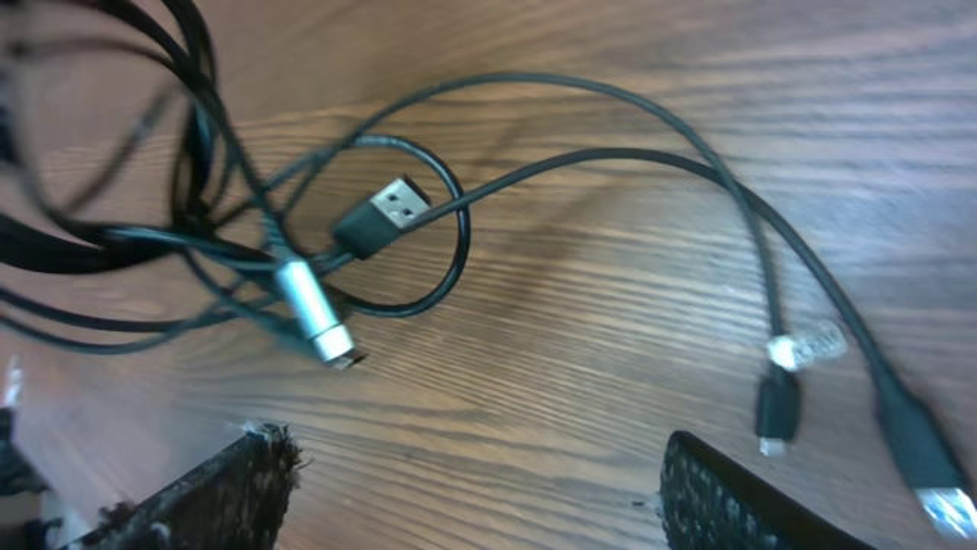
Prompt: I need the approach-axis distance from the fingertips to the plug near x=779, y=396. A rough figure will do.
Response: 7 cm ahead.

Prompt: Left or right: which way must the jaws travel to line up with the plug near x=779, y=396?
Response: Going by the photo, right.

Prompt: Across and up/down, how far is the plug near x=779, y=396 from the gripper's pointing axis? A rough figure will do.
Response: The gripper should go 10 cm to the right and 4 cm down.

